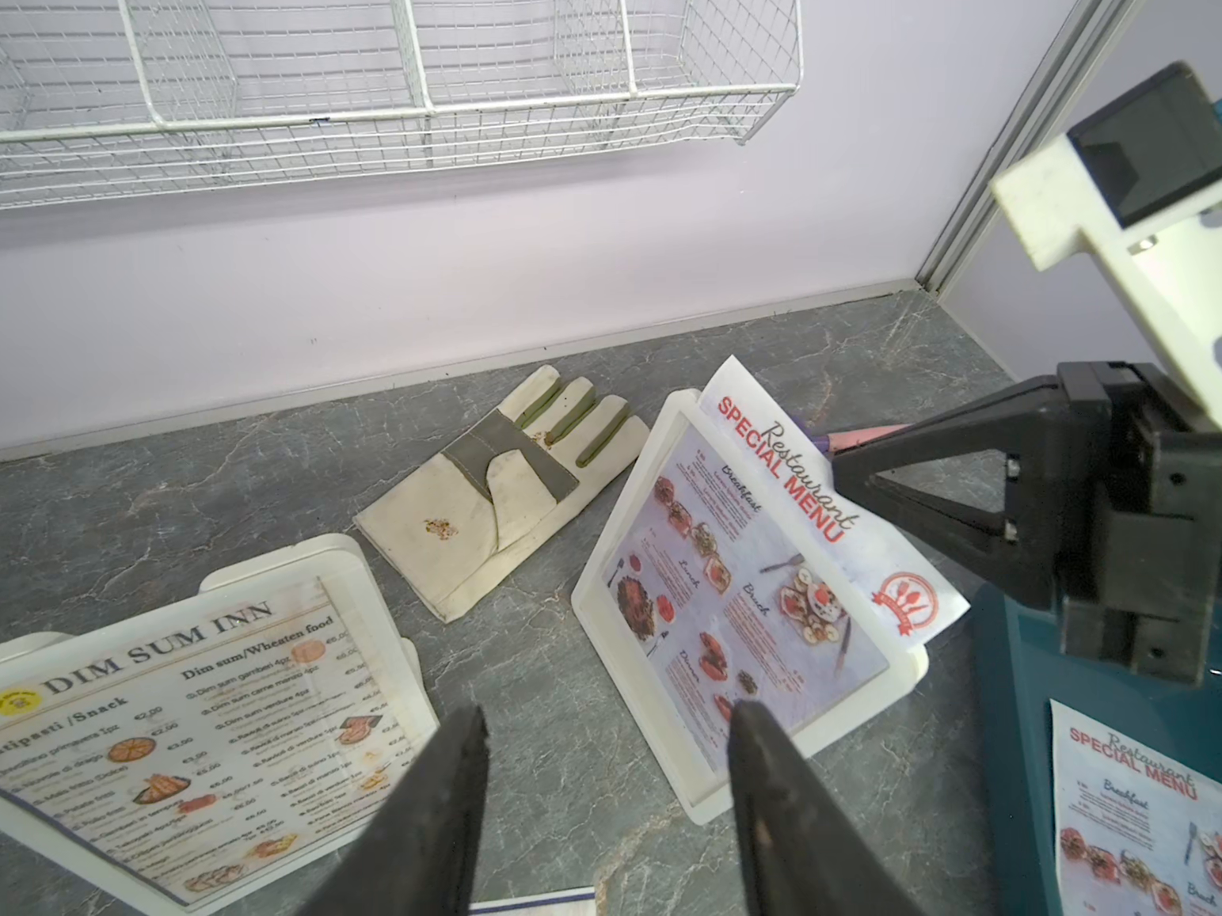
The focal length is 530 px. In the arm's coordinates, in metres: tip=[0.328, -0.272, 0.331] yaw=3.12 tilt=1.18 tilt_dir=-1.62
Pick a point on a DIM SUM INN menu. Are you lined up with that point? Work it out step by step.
DIM SUM INN menu: at (159, 731)
Going straight down, the gripper lands at: (556, 871)
Offset right in the image ≈ -0.178 m
Offset up in the image ≈ 0.036 m
Image right, in the arm's axes = (cos(yaw), sin(yaw)) = (cos(3.12), sin(3.12)) = (-1.000, 0.022)
Image up, in the arm's axes = (-sin(yaw), cos(yaw)) = (-0.022, -1.000)
Move = offset right × image right + offset up × image up = -0.178 × (-1.000, 0.022) + 0.036 × (-0.022, -1.000) = (0.177, -0.040) m
New position = tip + move = (0.328, -0.272) + (0.177, -0.040) = (0.505, -0.312) m
Length of the move = √(0.177² + (-0.040)²) = 0.181 m
Lined up (within 0.02 m)? 0.181 ≥ 0.02, so no
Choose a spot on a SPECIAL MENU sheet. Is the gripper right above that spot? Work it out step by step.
SPECIAL MENU sheet: at (892, 567)
Going straight down, the gripper lands at: (556, 871)
Offset right in the image ≈ 0.120 m
Offset up in the image ≈ 0.075 m
Image right, in the arm's axes = (cos(yaw), sin(yaw)) = (cos(3.12), sin(3.12)) = (-1.000, 0.022)
Image up, in the arm's axes = (-sin(yaw), cos(yaw)) = (-0.022, -1.000)
Move = offset right × image right + offset up × image up = 0.120 × (-1.000, 0.022) + 0.075 × (-0.022, -1.000) = (-0.122, -0.072) m
New position = tip + move = (0.328, -0.272) + (-0.122, -0.072) = (0.206, -0.344) m
Length of the move = √((-0.122)² + (-0.072)²) = 0.142 m
Lined up (within 0.02 m)? 0.142 ≥ 0.02, so no
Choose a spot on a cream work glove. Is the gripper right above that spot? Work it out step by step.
Cream work glove: at (512, 483)
Going straight down, the gripper lands at: (556, 871)
Offset right in the image ≈ -0.054 m
Offset up in the image ≈ 0.266 m
Image right, in the arm's axes = (cos(yaw), sin(yaw)) = (cos(3.12), sin(3.12)) = (-1.000, 0.022)
Image up, in the arm's axes = (-sin(yaw), cos(yaw)) = (-0.022, -1.000)
Move = offset right × image right + offset up × image up = -0.054 × (-1.000, 0.022) + 0.266 × (-0.022, -1.000) = (0.048, -0.267) m
New position = tip + move = (0.328, -0.272) + (0.048, -0.267) = (0.376, -0.539) m
Length of the move = √(0.048² + (-0.267)²) = 0.271 m
Lined up (within 0.02 m)? 0.271 ≥ 0.02, so no
